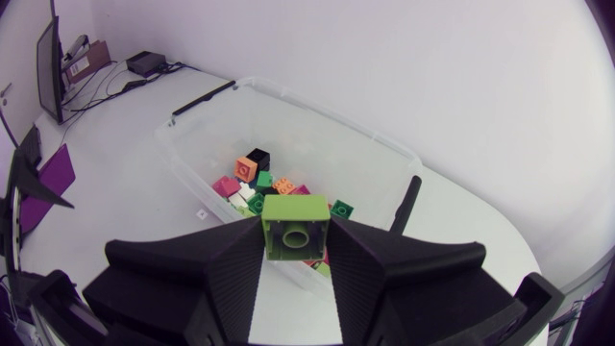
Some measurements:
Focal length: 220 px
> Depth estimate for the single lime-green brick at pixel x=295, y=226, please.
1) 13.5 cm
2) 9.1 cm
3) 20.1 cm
2) 9.1 cm
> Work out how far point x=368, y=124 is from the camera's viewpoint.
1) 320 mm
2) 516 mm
2) 516 mm
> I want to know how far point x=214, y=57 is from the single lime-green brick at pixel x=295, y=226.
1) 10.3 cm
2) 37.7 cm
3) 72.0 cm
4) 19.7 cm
3) 72.0 cm
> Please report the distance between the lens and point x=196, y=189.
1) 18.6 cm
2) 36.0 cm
1) 18.6 cm
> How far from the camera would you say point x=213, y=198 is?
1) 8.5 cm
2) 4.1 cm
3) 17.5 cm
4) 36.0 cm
3) 17.5 cm
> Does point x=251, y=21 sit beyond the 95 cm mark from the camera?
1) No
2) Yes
1) No
